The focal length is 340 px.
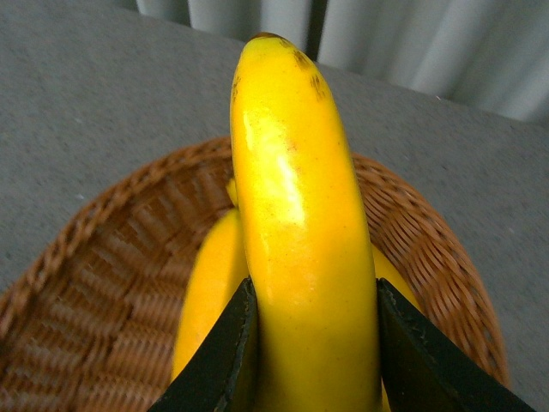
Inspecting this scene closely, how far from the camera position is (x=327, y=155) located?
89mm

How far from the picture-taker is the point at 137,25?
45.3 cm

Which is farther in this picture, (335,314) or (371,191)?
(371,191)

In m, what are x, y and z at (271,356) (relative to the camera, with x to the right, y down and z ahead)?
(-0.001, 0.037, 0.085)

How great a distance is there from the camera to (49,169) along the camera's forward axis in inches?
12.11

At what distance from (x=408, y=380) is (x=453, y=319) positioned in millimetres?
152

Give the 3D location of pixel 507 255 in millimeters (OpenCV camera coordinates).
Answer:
(195, 38, 284)

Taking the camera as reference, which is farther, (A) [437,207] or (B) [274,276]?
(A) [437,207]

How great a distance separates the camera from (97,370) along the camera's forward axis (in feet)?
0.680

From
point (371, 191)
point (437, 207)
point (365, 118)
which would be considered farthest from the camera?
point (365, 118)

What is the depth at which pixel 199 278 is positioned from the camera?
0.176 m

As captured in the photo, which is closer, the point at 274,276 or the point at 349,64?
the point at 274,276

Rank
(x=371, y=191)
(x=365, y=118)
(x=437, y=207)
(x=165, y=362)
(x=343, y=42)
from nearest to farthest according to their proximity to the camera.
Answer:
1. (x=165, y=362)
2. (x=371, y=191)
3. (x=437, y=207)
4. (x=365, y=118)
5. (x=343, y=42)

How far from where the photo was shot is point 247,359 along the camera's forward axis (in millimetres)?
74

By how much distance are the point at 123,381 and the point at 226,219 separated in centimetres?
12.1

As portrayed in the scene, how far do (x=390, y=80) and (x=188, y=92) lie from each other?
25.4 centimetres

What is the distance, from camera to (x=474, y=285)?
0.659ft

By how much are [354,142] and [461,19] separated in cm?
16.4

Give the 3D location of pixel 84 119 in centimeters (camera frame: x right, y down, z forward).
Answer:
(-19.5, -9.2, 34.6)

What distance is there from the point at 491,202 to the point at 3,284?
1.361 feet

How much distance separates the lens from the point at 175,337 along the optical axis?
0.224m

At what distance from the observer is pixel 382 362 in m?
0.089
